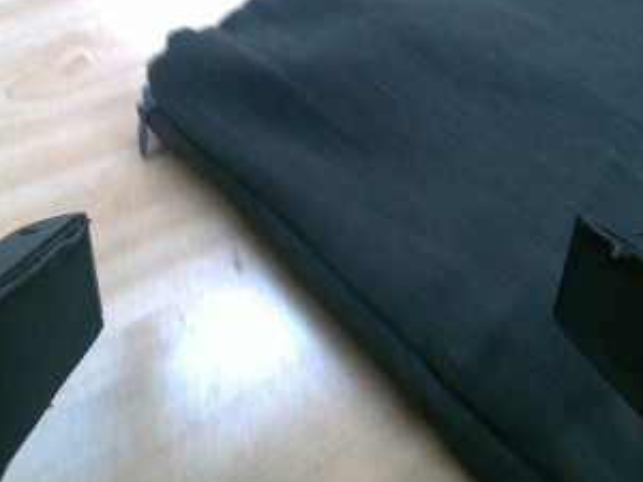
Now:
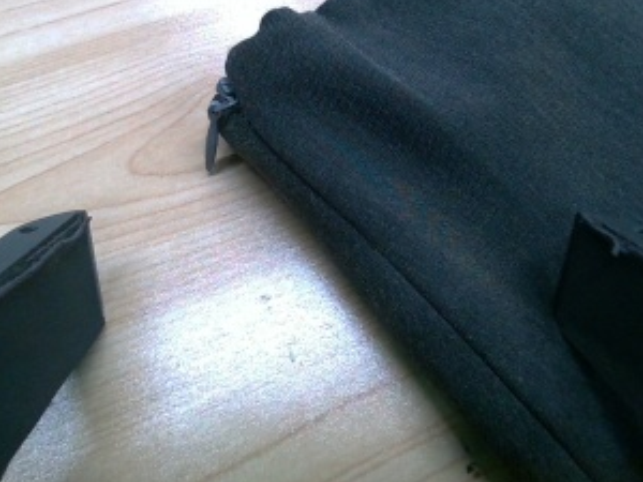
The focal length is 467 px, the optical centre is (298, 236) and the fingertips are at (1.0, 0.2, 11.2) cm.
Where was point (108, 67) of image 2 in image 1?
out of view
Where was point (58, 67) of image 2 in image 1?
out of view
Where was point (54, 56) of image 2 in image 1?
out of view
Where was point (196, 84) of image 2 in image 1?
[63, 38]
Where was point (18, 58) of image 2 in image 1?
out of view
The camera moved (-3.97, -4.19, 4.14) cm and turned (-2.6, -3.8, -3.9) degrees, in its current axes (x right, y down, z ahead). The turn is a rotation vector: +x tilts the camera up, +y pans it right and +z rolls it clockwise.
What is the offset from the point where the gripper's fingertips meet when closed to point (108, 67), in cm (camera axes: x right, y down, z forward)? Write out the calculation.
Same point in image 1: out of view, so can't triangulate
Estimated depth ≈ 12.2 cm
Right of the camera = (x - centre x) * depth / focal length = (108 - 298) * 12.2 / 467 = -5.0 cm
Down from the camera = (y - centre y) * depth / focal length = (67 - 236) * 12.2 / 467 = -4.4 cm
Offset = (right, down, depth) - fingertips = (-5.0, -4.4, 12.2) - (1.0, 0.2, 11.2) = (-6.0, -4.6, 1.0) cm
Is that point where the fingertips would close? no
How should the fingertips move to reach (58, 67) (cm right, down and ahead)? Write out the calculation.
Same point in image 1: out of view, so can't triangulate
Estimated depth ≈ 12.1 cm
Right of the camera = (x - centre x) * depth / focal length = (58 - 298) * 12.1 / 467 = -6.2 cm
Down from the camera = (y - centre y) * depth / focal length = (67 - 236) * 12.1 / 467 = -4.4 cm
Offset = (right, down, depth) - fingertips = (-6.2, -4.4, 12.1) - (1.0, 0.2, 11.2) = (-7.2, -4.6, 0.9) cm
Is that point where the fingertips would close? no
